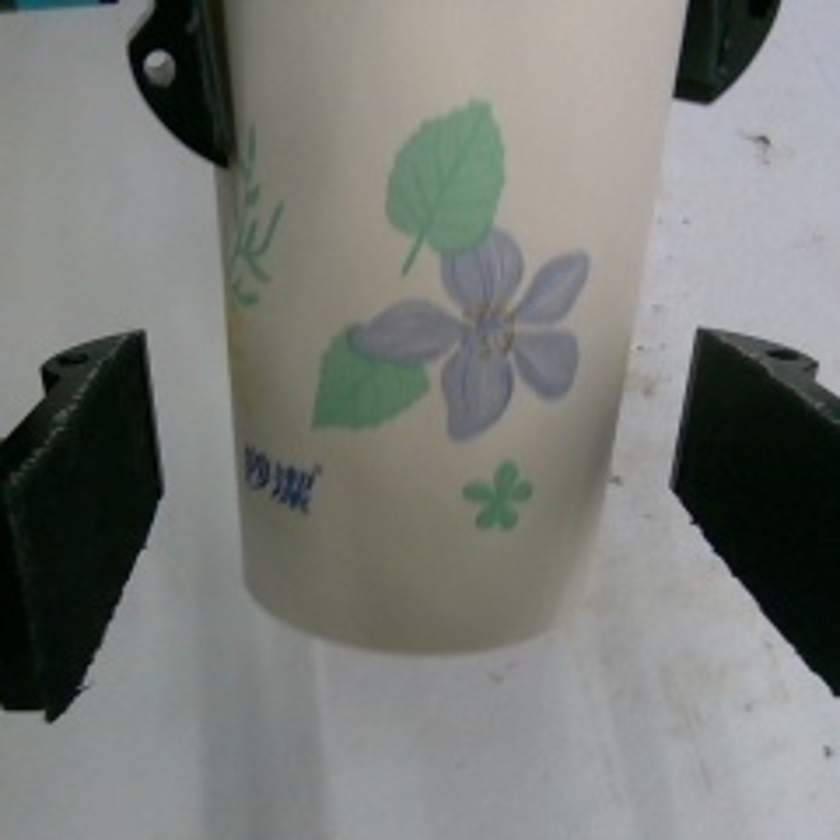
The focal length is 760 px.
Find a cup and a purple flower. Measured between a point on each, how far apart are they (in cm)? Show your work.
Cup: pixel (432, 131), depth ≈ 6.8 cm
Purple flower: pixel (498, 341), depth ≈ 7.5 cm
Difference across the image ≈ 2.0 cm
Depth difference = 7.5 - 6.8 = 0.7 cm
Total distance = sqrt(difference across the image^2 + depth difference^2) = sqrt(2.0^2 + 0.7^2) = 2.1 cm
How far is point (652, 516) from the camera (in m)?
0.199
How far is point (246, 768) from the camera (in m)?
0.162
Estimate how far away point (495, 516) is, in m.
0.081
